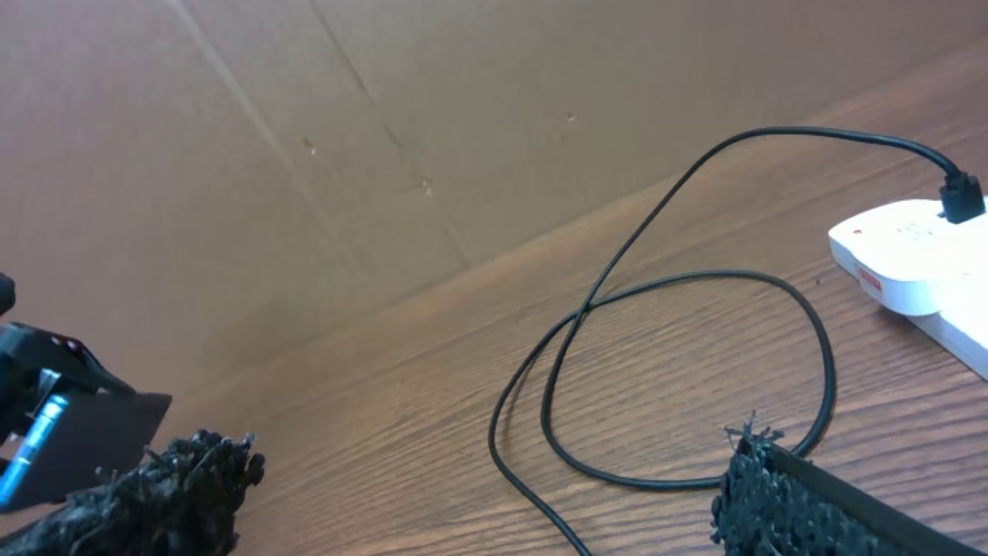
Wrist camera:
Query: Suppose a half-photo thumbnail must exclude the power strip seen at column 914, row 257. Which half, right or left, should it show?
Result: left
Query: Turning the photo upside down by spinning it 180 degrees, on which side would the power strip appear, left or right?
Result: left
